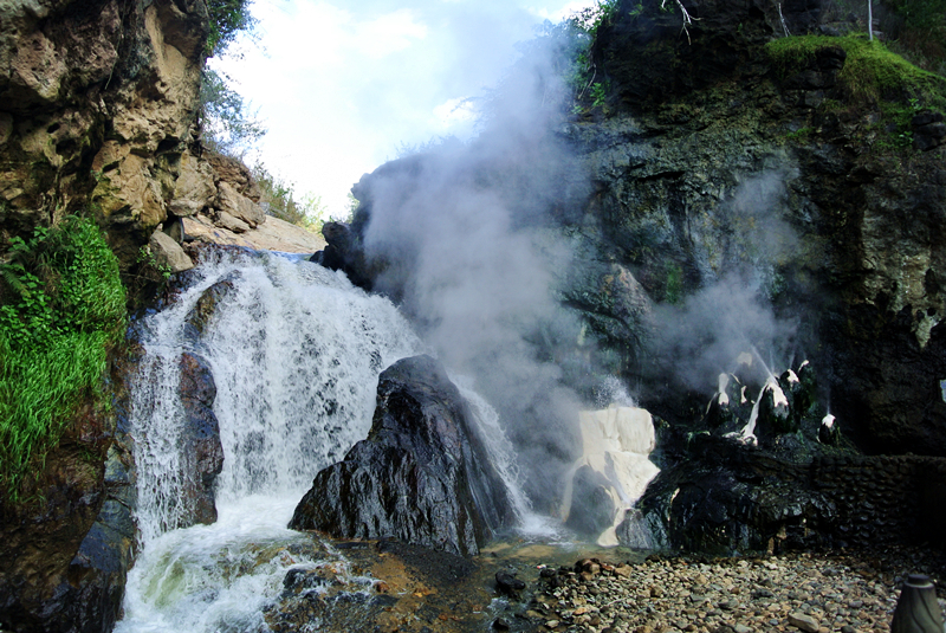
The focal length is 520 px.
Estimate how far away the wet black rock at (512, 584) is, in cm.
433.6
